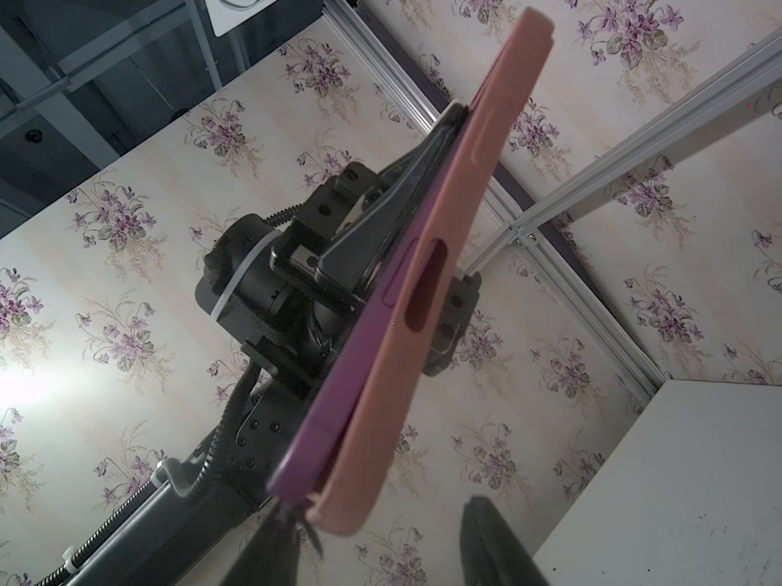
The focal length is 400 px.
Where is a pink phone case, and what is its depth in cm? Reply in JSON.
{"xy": [343, 502], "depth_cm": 8.0}
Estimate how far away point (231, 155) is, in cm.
74.1
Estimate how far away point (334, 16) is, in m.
0.802
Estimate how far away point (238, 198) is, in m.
0.733
